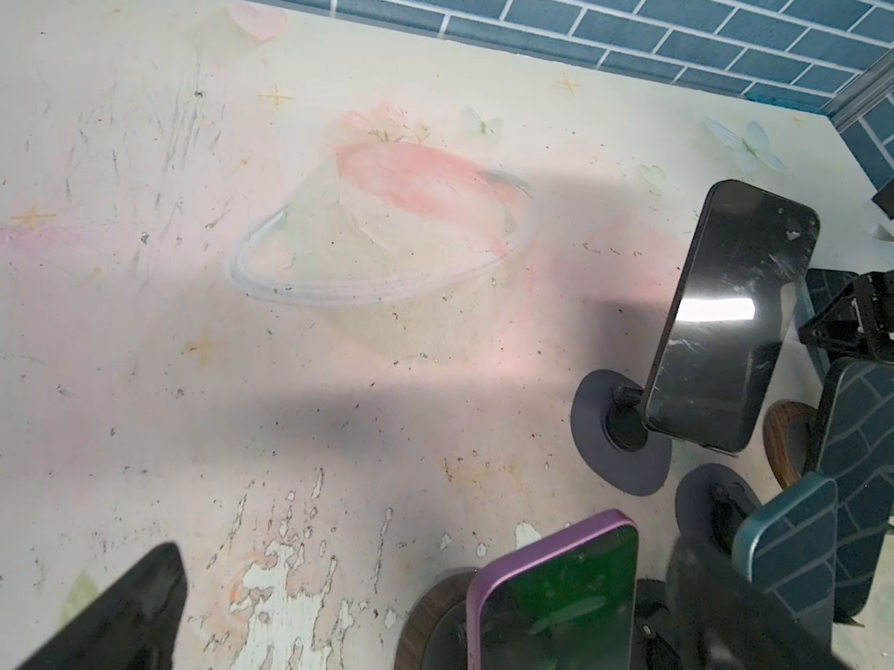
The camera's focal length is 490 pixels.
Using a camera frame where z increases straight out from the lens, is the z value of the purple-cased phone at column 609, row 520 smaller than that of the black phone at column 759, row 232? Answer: yes
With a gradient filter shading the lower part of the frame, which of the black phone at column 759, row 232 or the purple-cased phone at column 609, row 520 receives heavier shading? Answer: the purple-cased phone
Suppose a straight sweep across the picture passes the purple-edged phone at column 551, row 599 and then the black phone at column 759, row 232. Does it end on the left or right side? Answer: right
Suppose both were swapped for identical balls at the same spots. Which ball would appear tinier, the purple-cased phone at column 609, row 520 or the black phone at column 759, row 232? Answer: the black phone
